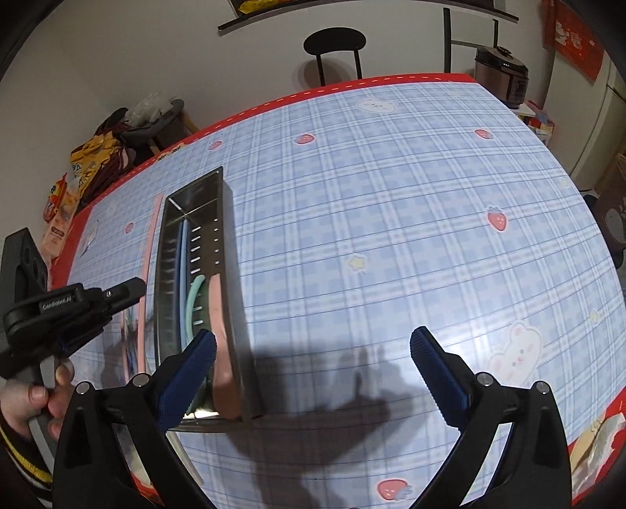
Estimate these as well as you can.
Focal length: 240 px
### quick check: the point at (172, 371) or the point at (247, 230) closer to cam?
the point at (172, 371)

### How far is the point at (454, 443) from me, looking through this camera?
about 0.125 m

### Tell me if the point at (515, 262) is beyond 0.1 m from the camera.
yes

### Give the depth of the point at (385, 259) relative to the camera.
about 0.211 m

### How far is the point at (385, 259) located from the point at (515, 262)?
about 0.136 m

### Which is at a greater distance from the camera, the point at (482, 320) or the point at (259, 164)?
the point at (259, 164)

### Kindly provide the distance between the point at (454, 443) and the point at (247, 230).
about 0.296 m

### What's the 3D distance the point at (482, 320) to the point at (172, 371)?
about 0.217 m

